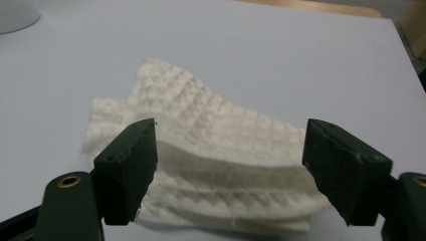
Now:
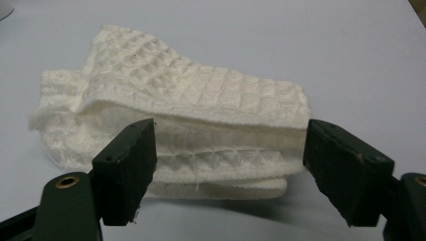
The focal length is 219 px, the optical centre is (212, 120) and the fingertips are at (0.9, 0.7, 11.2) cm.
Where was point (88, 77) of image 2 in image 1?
[133, 108]
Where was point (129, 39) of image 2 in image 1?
[172, 77]
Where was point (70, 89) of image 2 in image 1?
[116, 118]
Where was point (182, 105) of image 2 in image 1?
[222, 148]
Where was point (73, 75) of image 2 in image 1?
[119, 105]
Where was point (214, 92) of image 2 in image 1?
[248, 136]
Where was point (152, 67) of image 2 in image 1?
[192, 106]
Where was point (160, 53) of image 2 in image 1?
[198, 92]
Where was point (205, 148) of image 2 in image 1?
[240, 187]
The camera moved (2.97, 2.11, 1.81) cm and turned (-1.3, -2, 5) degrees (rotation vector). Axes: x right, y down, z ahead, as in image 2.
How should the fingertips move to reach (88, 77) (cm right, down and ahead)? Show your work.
In image 1: (133, 108)
Lens distortion: small
With the camera's turn undone = (133, 108) rotated by (1.3, 2, -5) degrees = (140, 110)
Disparity in x = 140 - 88 = 52 px
Pixels from centre = 140 - 212 = -72 px
Depth = (focal length × move right - pixels from centre × move ahead) / disparity = (219 × 2.97 - (-72) × 1.81) / 52 = (650.43 - (-130.32)) / 52 = 780.75 / 52 = 15.0 cm
Right of the camera = (x - centre x) × depth / focal length = (88 - 212) × 15.0 / 219 = -8.5 cm
Down from the camera = (y - centre y) × depth / focal length = (77 - 120) × 15.0 / 219 = -2.9 cm
Offset = (right, down, depth) - fingertips = (-8.5, -2.9, 15.0) - (0.9, 0.7, 11.2) = (-9.4, -3.6, 3.8) cm
Between the fingers? no
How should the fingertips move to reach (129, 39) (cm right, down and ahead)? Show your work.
In image 1: (172, 77)
Lens distortion: small
With the camera's turn undone = (172, 77) rotated by (1.3, 2, -5) degrees = (176, 75)
Disparity in x = 176 - 129 = 47 px
Pixels from centre = 176 - 212 = -36 px
Depth = (focal length × move right - pixels from centre × move ahead) / disparity = (219 × 2.97 - (-36) × 1.81) / 47 = (650.43 - (-65.16)) / 47 = 715.59 / 47 = 15.2 cm
Right of the camera = (x - centre x) × depth / focal length = (129 - 212) × 15.2 / 219 = -5.8 cm
Down from the camera = (y - centre y) × depth / focal length = (39 - 120) × 15.2 / 219 = -5.6 cm
Offset = (right, down, depth) - fingertips = (-5.8, -5.6, 15.2) - (0.9, 0.7, 11.2) = (-6.7, -6.3, 4.0) cm
Between the fingers? no
